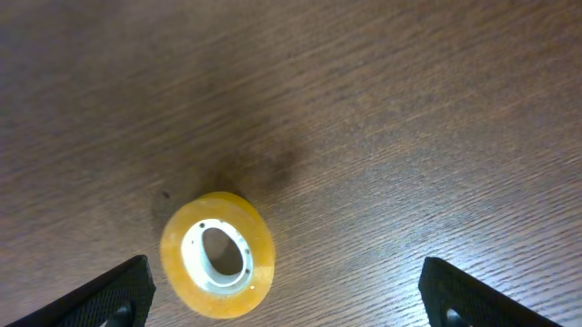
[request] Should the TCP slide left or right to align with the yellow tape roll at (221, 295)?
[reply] left
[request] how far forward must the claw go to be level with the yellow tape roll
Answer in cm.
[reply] 2.9
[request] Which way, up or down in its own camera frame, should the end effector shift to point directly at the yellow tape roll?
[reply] down
